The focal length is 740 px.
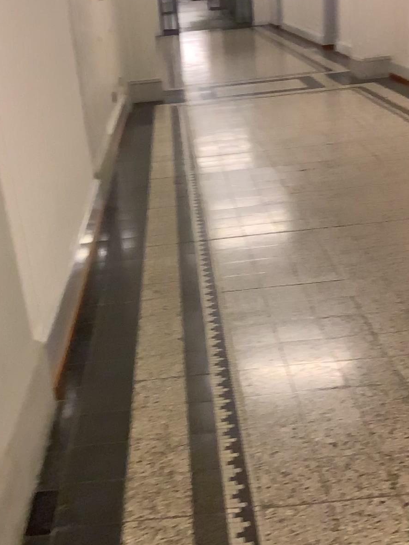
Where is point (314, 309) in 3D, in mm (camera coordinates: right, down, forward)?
(497, 168, 3350)

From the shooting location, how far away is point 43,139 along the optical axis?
3.32 m

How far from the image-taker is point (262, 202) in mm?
4872

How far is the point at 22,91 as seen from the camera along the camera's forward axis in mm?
2982

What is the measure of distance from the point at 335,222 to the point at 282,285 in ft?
3.02

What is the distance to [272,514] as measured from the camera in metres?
2.12

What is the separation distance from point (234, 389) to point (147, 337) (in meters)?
0.61

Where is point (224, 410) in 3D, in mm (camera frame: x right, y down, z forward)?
(70, 491, 2647)

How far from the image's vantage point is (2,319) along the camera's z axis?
223 cm

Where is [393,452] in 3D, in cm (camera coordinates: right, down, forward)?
(60, 57, 235)

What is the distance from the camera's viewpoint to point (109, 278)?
3927mm

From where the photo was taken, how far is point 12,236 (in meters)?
2.45

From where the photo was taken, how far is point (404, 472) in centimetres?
225

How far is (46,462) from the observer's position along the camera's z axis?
7.88 feet
